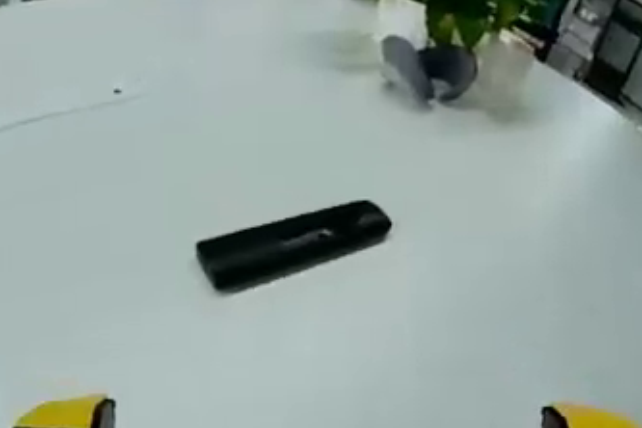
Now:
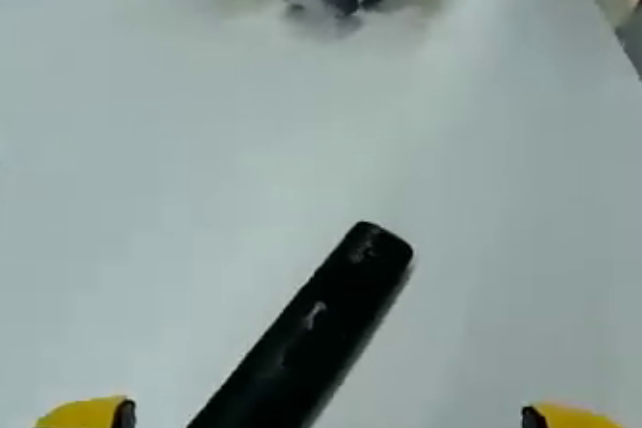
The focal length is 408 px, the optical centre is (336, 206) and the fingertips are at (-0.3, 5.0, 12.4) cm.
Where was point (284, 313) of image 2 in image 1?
[293, 218]
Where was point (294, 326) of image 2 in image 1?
[301, 232]
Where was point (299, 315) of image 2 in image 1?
[308, 227]
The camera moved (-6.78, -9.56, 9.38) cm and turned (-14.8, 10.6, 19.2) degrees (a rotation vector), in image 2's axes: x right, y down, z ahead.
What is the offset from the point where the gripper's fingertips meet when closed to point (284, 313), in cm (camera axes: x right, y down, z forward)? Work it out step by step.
In image 1: (293, 218)
Lens distortion: small
Without the rotation = (293, 218) rotated by (14.8, -10.6, -19.2) degrees = (202, 139)
Shift in y = 139 - 313 = -174 px
Pixels from centre = 139 - 206 = -67 px
Depth = (focal length × move down - pixels from centre × move ahead) / shift = (408 × (-9.56) - (-67) × 9.38) / (-174) = (-3900.48 - (-628.46)) / (-174) = -3272.02 / (-174) = 18.8 cm
Right of the camera ≈ -2.5 cm
Down from the camera ≈ 5.1 cm
Offset = (right, down, depth) - fingertips = (-2.5, 5.1, 18.8) - (-0.3, 5.0, 12.4) = (-2.2, 0.1, 6.4) cm
If I closed now, would that point be between the fingertips? no
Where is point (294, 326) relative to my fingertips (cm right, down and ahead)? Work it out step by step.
In image 1: (301, 232)
Lens distortion: small
Without the rotation = (301, 232) rotated by (14.8, -10.6, -19.2) degrees = (216, 150)
Shift in y = 150 - 326 = -176 px
Pixels from centre = 150 - 206 = -56 px
Depth = (focal length × move down - pixels from centre × move ahead) / shift = (408 × (-9.56) - (-56) × 9.38) / (-176) = (-3900.48 - (-525.28)) / (-176) = -3375.2 / (-176) = 19.2 cm
Right of the camera ≈ -2.1 cm
Down from the camera ≈ 5.9 cm
Offset = (right, down, depth) - fingertips = (-2.1, 5.9, 19.2) - (-0.3, 5.0, 12.4) = (-1.8, 0.9, 6.8) cm
If I closed now, would that point be between the fingertips? no
